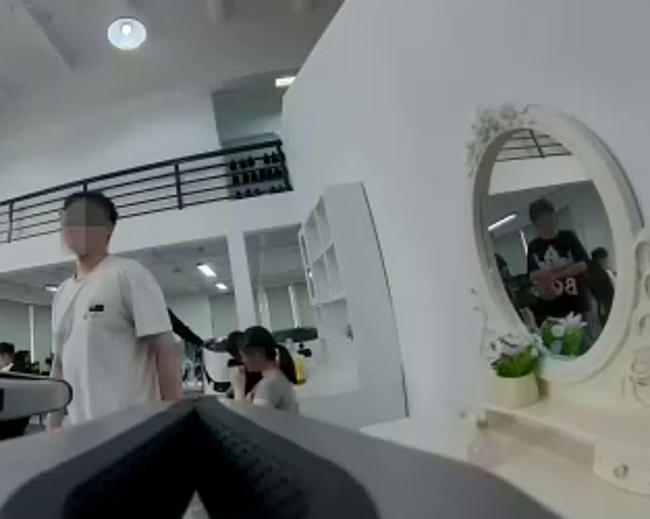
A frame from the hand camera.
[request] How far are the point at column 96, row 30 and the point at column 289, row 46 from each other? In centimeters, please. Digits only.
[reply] 320
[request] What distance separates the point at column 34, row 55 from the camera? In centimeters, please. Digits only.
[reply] 291
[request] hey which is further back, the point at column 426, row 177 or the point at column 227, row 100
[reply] point at column 227, row 100
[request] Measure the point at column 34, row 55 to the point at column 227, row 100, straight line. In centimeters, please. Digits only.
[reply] 341
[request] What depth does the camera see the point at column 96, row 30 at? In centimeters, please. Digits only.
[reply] 325
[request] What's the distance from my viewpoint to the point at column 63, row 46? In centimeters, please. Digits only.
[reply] 315
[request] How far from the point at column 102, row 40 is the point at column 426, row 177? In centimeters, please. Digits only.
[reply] 535
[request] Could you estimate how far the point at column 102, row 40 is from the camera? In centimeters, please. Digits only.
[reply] 345
